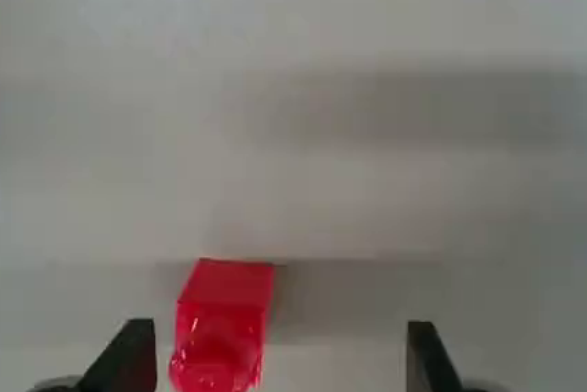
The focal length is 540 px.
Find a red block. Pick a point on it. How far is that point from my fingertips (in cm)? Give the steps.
Where the fingertips would meet: pixel (283, 337), depth ≈ 15.6 cm
Red block: pixel (222, 350), depth ≈ 16.8 cm
Ahead = object depth - fingertip depth = 16.8 - 15.6 = 1.2 cm
Right of the fingertips ≈ -2.0 cm
Down from the fingertips ≈ 0.8 cm
Straight-line distance = √(ahead² + right² + down²) = √(1.2² + (-2.0)² + 0.8²) = 2.5 cm
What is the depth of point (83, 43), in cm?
19.5
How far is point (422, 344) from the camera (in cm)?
12.6
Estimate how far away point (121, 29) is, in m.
0.194
